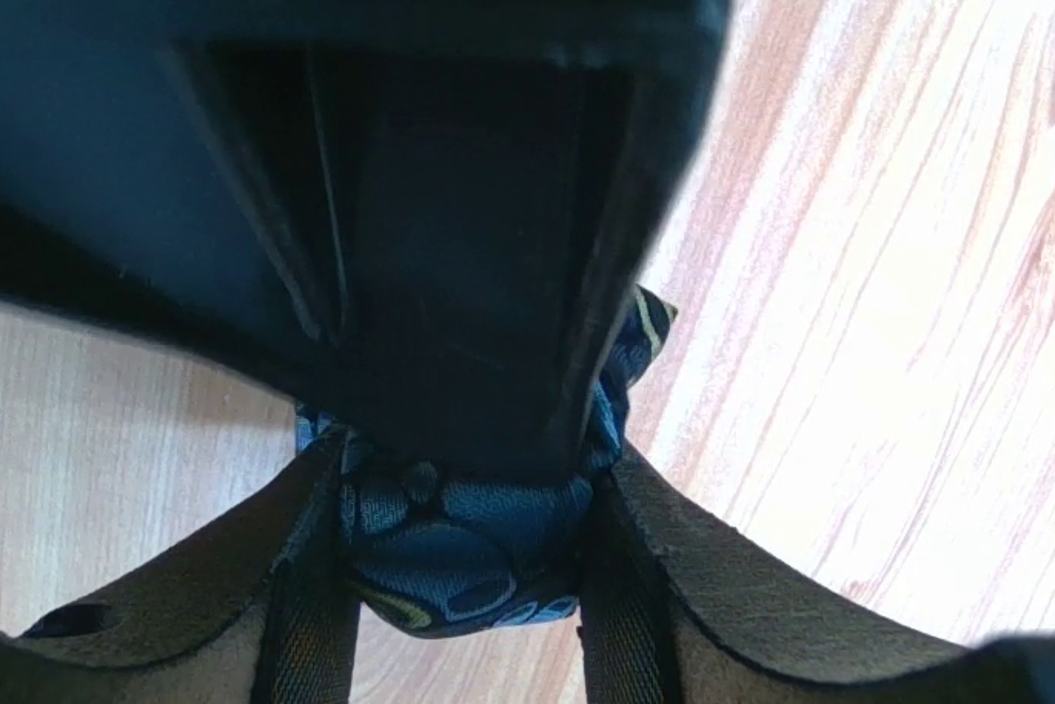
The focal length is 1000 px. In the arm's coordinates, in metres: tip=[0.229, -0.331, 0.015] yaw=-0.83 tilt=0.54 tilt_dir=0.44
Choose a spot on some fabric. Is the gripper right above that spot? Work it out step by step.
Fabric: pixel (458, 539)
Going straight down, the gripper lands at: (470, 432)
Offset right in the image ≈ -0.007 m
Offset up in the image ≈ 0.003 m
Image right, in the arm's axes = (cos(yaw), sin(yaw)) = (cos(-0.83), sin(-0.83)) = (0.675, -0.738)
Image up, in the arm's axes = (-sin(yaw), cos(yaw)) = (0.738, 0.675)
Move = offset right × image right + offset up × image up = -0.007 × (0.675, -0.738) + 0.003 × (0.738, 0.675) = (-0.003, 0.007) m
Goal = tip + move = (0.229, -0.331) + (-0.003, 0.007) = (0.226, -0.324) m
Distance to move = √((-0.003)² + 0.007²) = 0.008 m
Lined up (within 0.02 m)? 0.008 < 0.02, so yes
